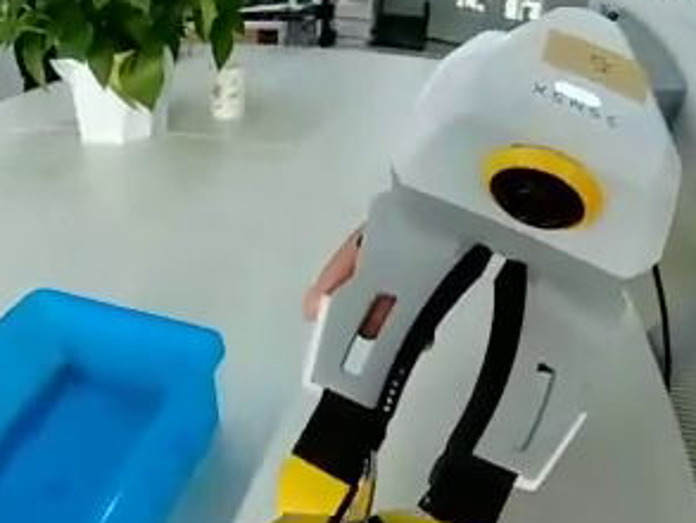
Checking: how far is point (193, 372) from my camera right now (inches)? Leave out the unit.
7.9
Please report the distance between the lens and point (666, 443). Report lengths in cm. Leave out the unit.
23.7
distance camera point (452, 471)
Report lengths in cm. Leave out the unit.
12.8
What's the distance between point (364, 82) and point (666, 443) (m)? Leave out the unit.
1.021
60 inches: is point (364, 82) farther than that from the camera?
No
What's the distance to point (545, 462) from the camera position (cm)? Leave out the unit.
12.8
